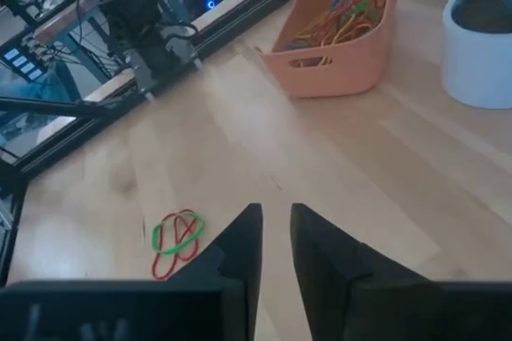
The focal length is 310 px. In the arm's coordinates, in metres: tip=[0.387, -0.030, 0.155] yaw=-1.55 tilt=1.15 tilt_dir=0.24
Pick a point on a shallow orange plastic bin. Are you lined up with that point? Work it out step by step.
Shallow orange plastic bin: pixel (346, 77)
Going straight down, the gripper lands at: (364, 335)
Offset right in the image ≈ 0.047 m (measured in the arm's xy plane; from this camera angle, the point appears left of the landing spot)
Offset up in the image ≈ 0.238 m
Image right, in the arm's axes = (cos(yaw), sin(yaw)) = (cos(-1.55), sin(-1.55)) = (0.021, -1.000)
Image up, in the arm's axes = (-sin(yaw), cos(yaw)) = (1.000, 0.021)
Move = offset right × image right + offset up × image up = 0.047 × (0.021, -1.000) + 0.238 × (1.000, 0.021) = (0.239, -0.042) m
New position = tip + move = (0.387, -0.030) + (0.239, -0.042) = (0.626, -0.072) m
Length of the move = √(0.239² + (-0.042)²) = 0.243 m
Lined up (within 0.02 m)? 0.243 ≥ 0.02, so no
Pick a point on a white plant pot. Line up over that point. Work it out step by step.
White plant pot: pixel (498, 65)
Going straight down, the gripper lands at: (364, 335)
Offset right in the image ≈ 0.153 m
Offset up in the image ≈ 0.164 m
Image right, in the arm's axes = (cos(yaw), sin(yaw)) = (cos(-1.55), sin(-1.55)) = (0.021, -1.000)
Image up, in the arm's axes = (-sin(yaw), cos(yaw)) = (1.000, 0.021)
Move = offset right × image right + offset up × image up = 0.153 × (0.021, -1.000) + 0.164 × (1.000, 0.021) = (0.167, -0.150) m
New position = tip + move = (0.387, -0.030) + (0.167, -0.150) = (0.554, -0.180) m
Length of the move = √(0.167² + (-0.150)²) = 0.224 m
Lined up to begin with (within 0.02 m)? 0.224 ≥ 0.02, so no
